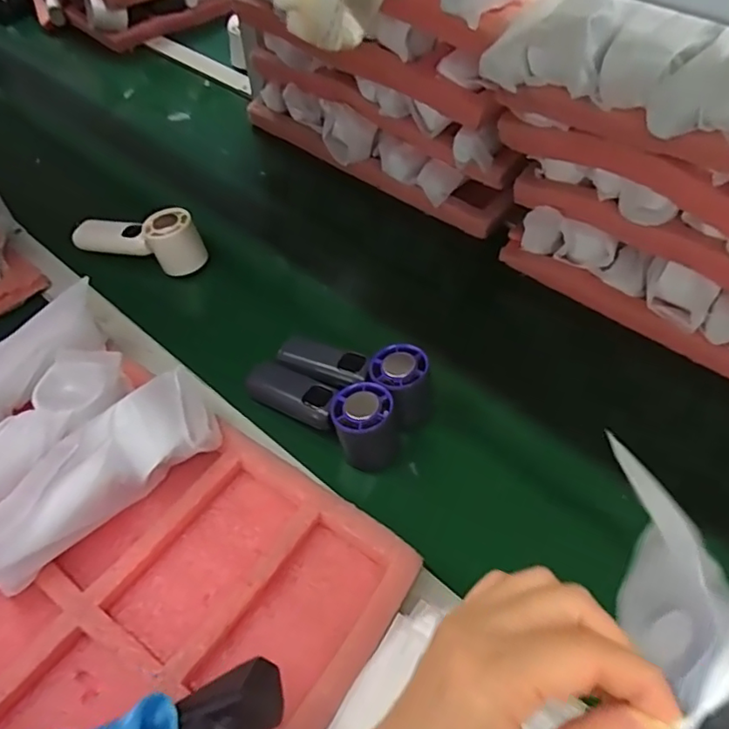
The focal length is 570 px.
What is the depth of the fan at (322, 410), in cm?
51.9
